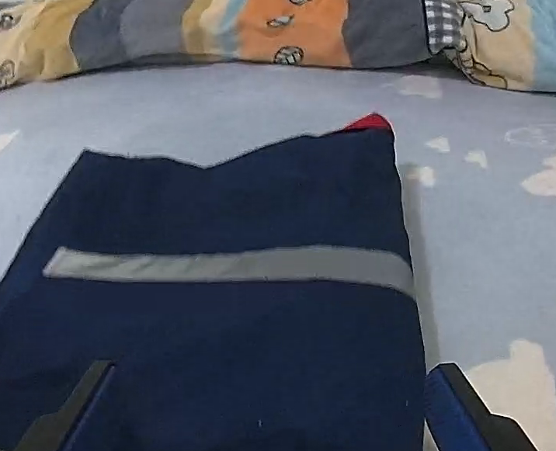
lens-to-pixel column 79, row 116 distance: 24.7 inches
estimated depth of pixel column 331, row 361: 8.2 inches
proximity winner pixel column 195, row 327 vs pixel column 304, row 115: Pixel column 195, row 327
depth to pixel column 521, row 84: 23.1 inches
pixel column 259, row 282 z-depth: 9.7 inches
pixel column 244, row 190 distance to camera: 12.6 inches
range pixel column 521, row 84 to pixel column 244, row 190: 19.0 inches
